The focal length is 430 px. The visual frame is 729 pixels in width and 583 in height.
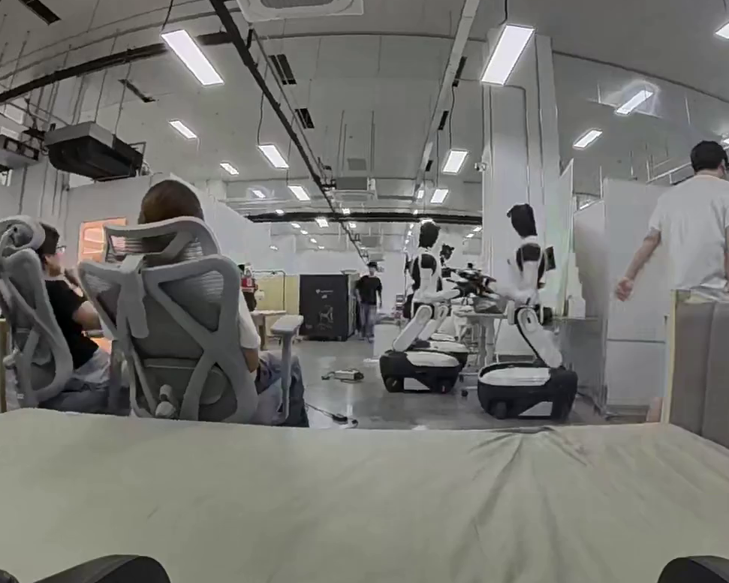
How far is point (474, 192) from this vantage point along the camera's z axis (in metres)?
7.145

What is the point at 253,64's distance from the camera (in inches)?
177.88

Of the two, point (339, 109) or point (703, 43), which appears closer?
point (703, 43)

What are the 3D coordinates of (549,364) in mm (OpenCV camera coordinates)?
(1310, 498, 2792)

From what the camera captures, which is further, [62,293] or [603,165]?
[603,165]

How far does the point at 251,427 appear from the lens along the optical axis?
101.6 cm

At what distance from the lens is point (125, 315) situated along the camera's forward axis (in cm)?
107.0

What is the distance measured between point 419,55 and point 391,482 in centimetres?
655.5

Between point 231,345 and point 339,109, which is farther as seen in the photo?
point 339,109

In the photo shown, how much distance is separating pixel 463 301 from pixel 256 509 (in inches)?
134.66

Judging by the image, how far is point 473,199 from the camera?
7167 millimetres

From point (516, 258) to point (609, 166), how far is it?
186.96 inches

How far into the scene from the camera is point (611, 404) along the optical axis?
8.770ft

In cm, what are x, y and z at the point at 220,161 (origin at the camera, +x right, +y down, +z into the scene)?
(-266.6, -241.7, 746.9)

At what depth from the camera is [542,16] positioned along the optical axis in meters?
4.783

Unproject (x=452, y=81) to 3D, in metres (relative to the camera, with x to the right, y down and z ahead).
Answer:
(1.172, -3.060, 5.649)

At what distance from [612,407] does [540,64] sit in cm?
518.9

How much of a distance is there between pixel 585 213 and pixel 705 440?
289.6 centimetres

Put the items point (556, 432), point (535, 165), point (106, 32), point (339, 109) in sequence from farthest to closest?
point (339, 109), point (535, 165), point (106, 32), point (556, 432)

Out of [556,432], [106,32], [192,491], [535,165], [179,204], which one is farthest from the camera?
[535,165]

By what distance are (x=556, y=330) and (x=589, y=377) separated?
0.467 metres

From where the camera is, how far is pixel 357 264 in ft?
24.492

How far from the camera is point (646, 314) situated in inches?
104.49
